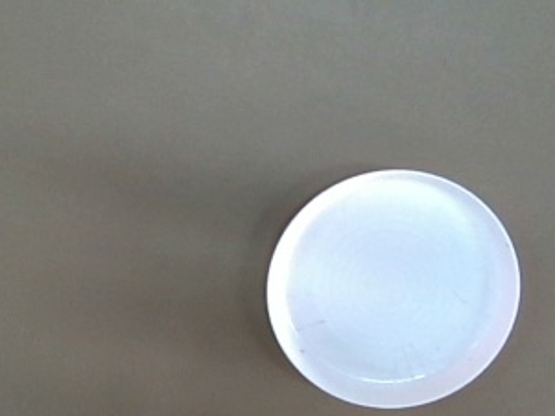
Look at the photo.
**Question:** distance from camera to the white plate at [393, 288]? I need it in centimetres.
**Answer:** ~55.0 centimetres

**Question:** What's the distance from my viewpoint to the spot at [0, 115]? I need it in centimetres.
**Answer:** ~53.3 centimetres

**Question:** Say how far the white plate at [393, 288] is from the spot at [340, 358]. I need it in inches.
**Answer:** ~2.7 inches

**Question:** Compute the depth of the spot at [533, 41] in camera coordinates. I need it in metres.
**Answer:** ~0.521 metres

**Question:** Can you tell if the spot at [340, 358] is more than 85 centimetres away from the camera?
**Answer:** no

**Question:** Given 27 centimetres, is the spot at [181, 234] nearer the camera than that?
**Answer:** no

